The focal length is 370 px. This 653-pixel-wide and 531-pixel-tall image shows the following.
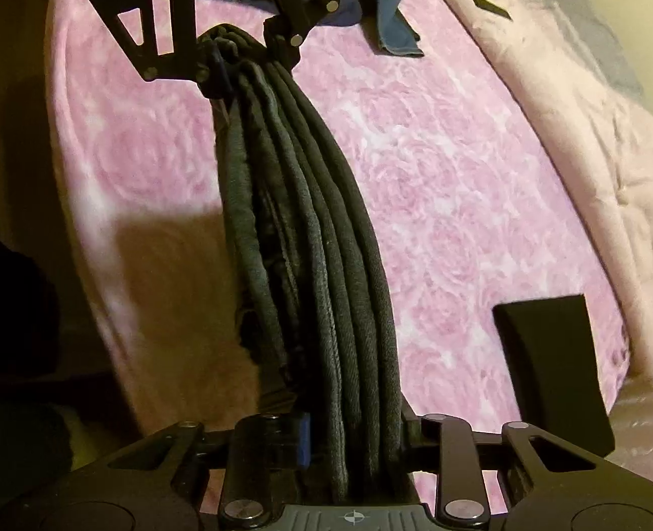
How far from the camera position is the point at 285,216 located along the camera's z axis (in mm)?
114

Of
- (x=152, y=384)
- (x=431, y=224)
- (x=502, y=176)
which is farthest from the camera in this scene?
(x=502, y=176)

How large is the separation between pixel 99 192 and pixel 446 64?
30.48 inches

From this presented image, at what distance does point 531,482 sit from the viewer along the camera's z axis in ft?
0.180

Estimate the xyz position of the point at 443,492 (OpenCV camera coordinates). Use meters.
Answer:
(0.021, 0.041, 0.057)

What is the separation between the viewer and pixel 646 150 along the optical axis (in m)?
0.765

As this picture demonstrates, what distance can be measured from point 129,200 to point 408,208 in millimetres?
366

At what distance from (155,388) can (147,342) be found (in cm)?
4.1

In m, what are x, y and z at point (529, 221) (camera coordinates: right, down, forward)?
(0.410, -0.098, 0.684)

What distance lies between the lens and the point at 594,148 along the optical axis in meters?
0.766

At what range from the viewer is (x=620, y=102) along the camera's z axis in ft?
2.854

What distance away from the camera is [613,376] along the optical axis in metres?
0.688

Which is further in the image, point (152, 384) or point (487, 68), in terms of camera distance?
point (487, 68)

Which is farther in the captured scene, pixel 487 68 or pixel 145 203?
pixel 487 68

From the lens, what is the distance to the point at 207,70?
6.64 inches

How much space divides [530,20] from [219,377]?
140.1 cm

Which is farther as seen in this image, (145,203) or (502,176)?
(502,176)

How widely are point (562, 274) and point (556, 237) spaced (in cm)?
8.9

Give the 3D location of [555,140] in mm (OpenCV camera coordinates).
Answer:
(562, -330, 776)

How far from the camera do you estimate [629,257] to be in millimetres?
717

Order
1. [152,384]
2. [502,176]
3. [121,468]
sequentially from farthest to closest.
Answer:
[502,176] → [152,384] → [121,468]

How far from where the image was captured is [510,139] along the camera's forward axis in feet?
2.527

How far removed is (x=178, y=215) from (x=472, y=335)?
1.341 ft
